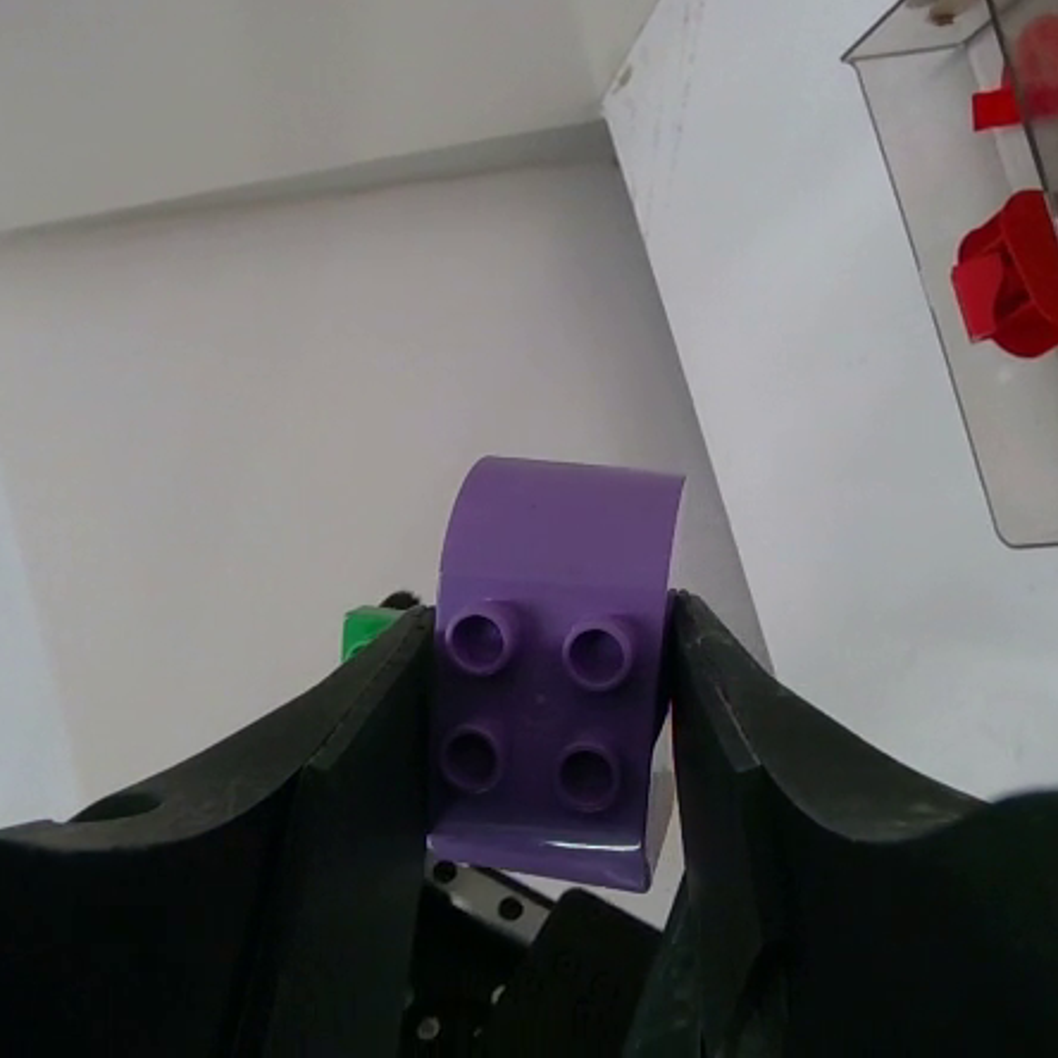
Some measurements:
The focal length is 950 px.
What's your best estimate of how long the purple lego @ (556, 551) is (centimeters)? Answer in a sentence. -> In real life, the purple lego @ (556, 551) is about 5.7 cm long.
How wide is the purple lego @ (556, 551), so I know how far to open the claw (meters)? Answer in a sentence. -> The physical width of the purple lego @ (556, 551) comes out to 0.029 m.
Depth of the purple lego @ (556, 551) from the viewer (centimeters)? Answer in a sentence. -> Seen from the camera, the purple lego @ (556, 551) lies at a depth of 12.6 cm.
